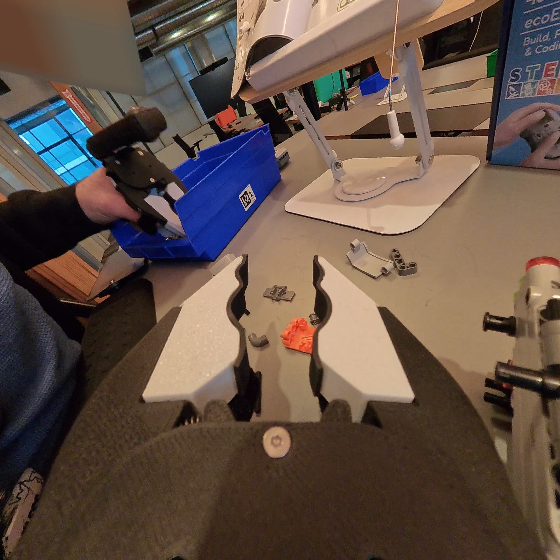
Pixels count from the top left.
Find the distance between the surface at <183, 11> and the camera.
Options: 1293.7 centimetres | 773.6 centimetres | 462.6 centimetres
462.6 centimetres
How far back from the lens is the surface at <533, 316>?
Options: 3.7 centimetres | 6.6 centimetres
6.6 centimetres
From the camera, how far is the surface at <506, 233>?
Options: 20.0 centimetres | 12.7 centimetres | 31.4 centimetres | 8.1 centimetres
20.0 centimetres
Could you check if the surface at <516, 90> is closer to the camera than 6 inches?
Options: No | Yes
No
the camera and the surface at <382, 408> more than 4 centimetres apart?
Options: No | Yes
Yes
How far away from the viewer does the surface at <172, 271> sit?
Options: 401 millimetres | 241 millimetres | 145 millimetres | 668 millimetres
401 millimetres
